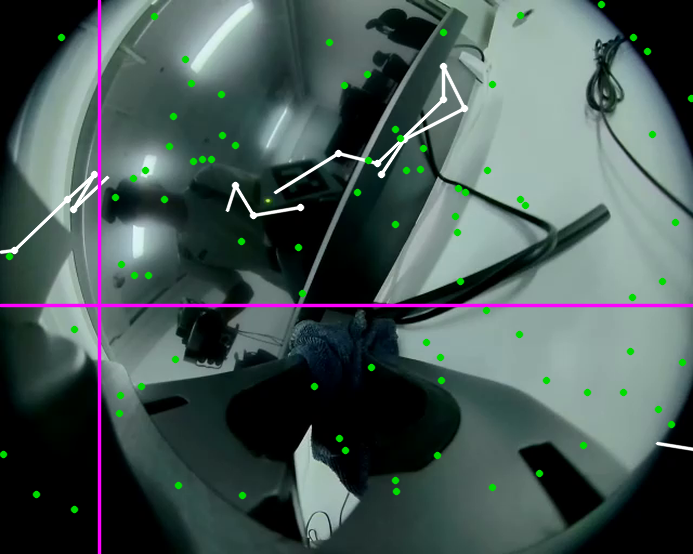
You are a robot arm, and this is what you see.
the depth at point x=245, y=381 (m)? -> I'd estimate 0.055 m.
